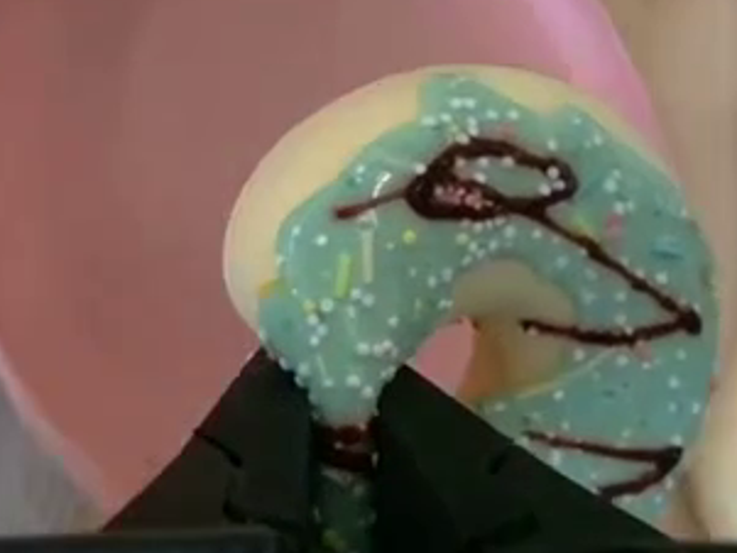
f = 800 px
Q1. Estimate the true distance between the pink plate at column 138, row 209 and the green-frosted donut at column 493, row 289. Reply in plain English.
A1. The distance of the pink plate at column 138, row 209 from the green-frosted donut at column 493, row 289 is about 4.6 in.

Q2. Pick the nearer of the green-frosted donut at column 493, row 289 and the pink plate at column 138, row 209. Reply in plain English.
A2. Depth-wise, of the green-frosted donut at column 493, row 289 and the pink plate at column 138, row 209, the nearer is the green-frosted donut.

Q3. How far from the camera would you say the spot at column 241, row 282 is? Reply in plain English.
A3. The estimated depth of the spot at column 241, row 282 from the camera is 3.8 in.

